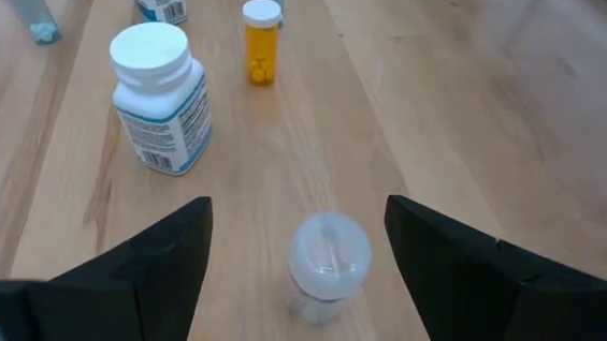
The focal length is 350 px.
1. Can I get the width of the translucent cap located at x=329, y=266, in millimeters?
32 millimeters
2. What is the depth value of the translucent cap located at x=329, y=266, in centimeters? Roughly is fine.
14 centimeters
